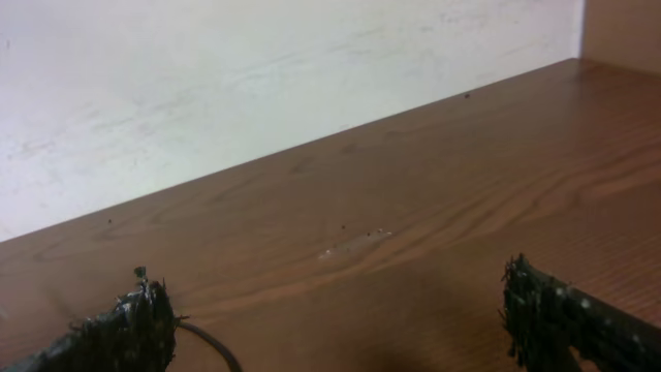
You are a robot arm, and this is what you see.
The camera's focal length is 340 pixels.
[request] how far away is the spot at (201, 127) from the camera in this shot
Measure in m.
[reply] 0.568 meters.
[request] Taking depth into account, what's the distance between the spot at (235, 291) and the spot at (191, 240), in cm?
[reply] 14.0 centimeters.
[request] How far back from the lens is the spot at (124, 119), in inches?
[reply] 21.4 inches.
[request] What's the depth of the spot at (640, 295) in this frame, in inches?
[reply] 9.1 inches.
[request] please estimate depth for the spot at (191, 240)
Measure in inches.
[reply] 17.6 inches.
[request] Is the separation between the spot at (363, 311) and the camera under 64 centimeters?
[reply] Yep.
